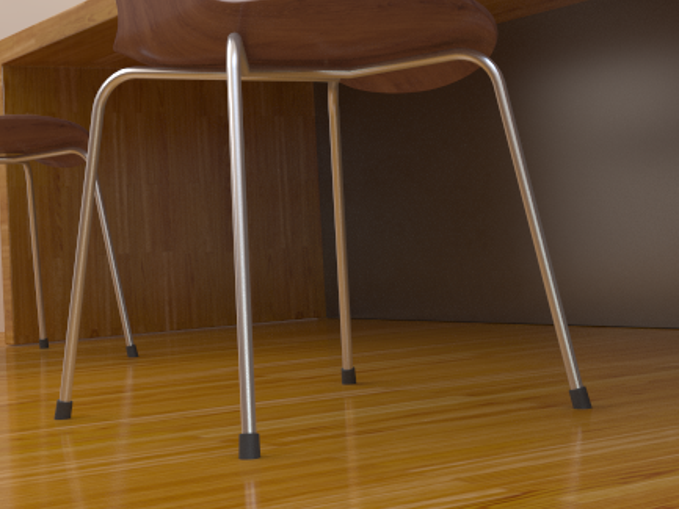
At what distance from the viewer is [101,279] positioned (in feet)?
9.33

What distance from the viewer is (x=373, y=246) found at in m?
2.95

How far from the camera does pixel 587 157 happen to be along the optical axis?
239 cm

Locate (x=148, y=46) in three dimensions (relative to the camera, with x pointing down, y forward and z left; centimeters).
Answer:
(-21, 138, 19)

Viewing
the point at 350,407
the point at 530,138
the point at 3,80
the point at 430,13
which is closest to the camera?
the point at 430,13

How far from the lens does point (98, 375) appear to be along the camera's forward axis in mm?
1988

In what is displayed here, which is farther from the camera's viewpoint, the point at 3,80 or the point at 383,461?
the point at 3,80

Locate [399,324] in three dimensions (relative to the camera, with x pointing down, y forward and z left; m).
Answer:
(0.14, 2.74, -0.12)

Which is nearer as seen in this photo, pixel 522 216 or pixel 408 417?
pixel 408 417

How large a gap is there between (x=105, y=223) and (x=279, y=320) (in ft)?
2.72

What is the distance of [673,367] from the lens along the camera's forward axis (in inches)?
65.2

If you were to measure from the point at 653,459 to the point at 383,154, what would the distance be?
192cm

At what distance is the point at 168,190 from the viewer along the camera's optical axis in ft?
9.61

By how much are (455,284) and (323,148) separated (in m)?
0.55

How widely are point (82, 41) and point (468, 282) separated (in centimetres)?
86

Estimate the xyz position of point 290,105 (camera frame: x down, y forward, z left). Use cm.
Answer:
(-33, 309, 11)

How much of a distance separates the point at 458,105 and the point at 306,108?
0.53m

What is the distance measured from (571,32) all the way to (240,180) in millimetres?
1360

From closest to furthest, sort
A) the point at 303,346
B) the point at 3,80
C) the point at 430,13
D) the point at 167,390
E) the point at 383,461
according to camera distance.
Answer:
the point at 383,461, the point at 430,13, the point at 167,390, the point at 303,346, the point at 3,80

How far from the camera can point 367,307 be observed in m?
2.99

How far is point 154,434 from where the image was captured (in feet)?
4.30

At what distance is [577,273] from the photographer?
95.5 inches
